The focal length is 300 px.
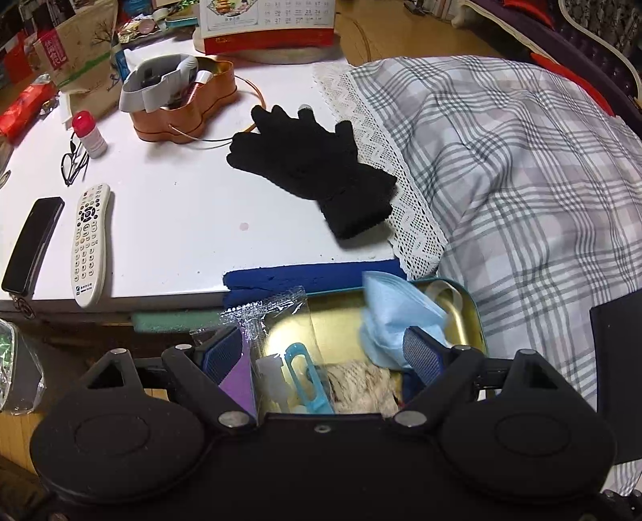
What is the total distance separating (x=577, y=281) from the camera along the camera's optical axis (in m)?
0.211

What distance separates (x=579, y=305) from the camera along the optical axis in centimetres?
20.0

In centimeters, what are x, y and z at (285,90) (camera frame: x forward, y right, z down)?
(42.8, -6.2, -27.7)

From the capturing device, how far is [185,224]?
0.312 meters

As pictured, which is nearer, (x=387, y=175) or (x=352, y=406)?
(x=352, y=406)

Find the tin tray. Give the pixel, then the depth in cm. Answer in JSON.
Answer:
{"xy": [476, 317], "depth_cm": 23.8}

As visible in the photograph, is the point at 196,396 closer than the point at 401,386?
Yes

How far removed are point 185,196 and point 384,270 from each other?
0.805 ft

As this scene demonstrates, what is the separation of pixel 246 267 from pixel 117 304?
0.167m

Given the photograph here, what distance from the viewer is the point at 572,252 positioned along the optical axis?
22.3 centimetres

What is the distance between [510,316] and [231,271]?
0.268 metres

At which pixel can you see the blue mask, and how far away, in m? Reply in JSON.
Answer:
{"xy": [397, 317], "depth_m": 0.203}

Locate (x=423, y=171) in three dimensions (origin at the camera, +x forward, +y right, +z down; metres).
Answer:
(0.322, 0.114, -0.104)

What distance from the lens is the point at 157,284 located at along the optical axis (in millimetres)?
280

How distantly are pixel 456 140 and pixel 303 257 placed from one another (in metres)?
0.218

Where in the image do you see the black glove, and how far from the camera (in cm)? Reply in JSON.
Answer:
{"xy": [317, 176], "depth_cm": 31.3}

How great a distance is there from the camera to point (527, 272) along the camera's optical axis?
224mm

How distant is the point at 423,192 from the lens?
0.326 m

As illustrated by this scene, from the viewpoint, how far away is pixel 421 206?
32.6cm
